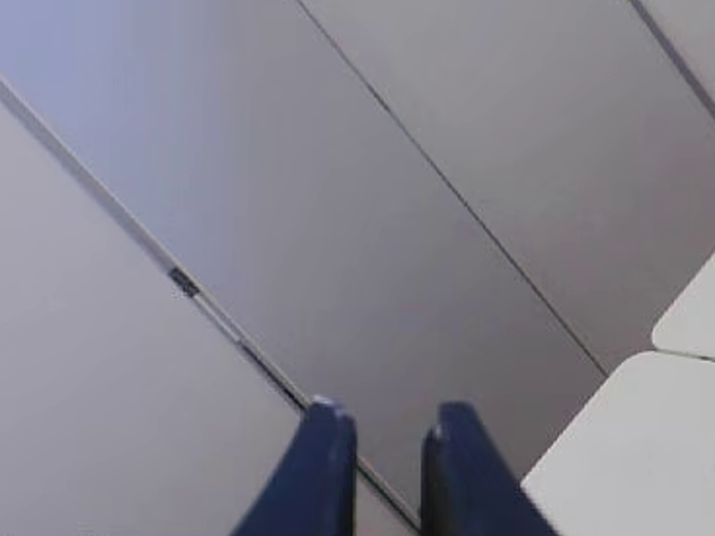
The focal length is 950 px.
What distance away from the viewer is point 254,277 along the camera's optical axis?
4.360 ft

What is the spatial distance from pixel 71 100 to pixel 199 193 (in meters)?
0.201

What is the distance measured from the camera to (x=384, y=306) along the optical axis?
1.417m

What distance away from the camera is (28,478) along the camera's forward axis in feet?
4.191

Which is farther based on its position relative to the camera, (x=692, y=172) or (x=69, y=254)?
(x=692, y=172)

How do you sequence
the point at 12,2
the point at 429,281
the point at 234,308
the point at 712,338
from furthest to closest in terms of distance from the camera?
1. the point at 429,281
2. the point at 234,308
3. the point at 12,2
4. the point at 712,338

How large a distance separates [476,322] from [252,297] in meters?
0.369

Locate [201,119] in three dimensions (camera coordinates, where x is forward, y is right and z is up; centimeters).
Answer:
(129.9, -21.1, 20.1)

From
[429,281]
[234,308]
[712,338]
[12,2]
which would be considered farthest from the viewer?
[429,281]

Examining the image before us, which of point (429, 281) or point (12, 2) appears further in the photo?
point (429, 281)

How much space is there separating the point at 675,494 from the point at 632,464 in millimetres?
63

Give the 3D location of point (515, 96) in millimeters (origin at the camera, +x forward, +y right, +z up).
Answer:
(1471, 246, 267)

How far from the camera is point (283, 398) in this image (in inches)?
53.34

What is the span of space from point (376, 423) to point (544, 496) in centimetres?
59.2

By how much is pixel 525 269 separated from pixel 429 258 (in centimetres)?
17.3

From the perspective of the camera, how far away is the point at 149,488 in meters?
1.315

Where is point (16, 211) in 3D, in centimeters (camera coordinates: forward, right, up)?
(122.2, -42.8, 7.2)

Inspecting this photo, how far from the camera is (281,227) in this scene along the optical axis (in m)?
1.346

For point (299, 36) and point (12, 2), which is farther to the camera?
point (299, 36)

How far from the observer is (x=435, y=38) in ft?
4.674

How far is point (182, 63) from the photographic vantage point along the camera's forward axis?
1.290 meters

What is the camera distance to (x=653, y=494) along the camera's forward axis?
74.1 centimetres

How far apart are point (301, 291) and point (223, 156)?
218mm
